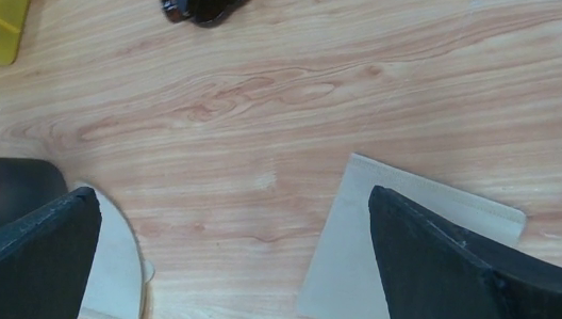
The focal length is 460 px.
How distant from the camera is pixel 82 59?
0.46 m

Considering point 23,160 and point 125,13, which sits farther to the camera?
point 125,13

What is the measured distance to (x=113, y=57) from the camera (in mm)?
447

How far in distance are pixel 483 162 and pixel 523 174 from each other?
0.075 ft

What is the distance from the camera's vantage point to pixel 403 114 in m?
0.33

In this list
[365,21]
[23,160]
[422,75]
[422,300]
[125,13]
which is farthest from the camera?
[125,13]

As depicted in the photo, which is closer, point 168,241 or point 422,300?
point 422,300

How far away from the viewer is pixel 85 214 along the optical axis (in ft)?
0.43

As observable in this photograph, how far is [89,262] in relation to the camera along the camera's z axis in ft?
0.45

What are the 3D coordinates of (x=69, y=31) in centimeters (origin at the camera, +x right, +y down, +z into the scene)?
(-23.4, -14.1, 47.8)

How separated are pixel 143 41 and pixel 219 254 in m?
0.22

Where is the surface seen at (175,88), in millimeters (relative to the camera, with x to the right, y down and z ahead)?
(-98, -65, 410)

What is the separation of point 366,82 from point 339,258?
13.1 centimetres

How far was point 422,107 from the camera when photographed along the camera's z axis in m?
0.33

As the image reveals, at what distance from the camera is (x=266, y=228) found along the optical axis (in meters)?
0.35

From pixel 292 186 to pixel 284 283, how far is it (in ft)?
0.23

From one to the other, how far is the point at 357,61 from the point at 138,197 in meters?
0.22

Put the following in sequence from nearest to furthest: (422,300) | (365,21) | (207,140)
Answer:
(422,300)
(365,21)
(207,140)

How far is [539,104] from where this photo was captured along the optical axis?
0.31m

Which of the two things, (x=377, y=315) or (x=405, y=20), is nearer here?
(x=377, y=315)

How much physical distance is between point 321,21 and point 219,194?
0.16 metres

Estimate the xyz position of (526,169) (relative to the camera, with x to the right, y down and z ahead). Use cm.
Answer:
(15.2, 0.6, 30.1)

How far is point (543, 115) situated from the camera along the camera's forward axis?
11.96 inches
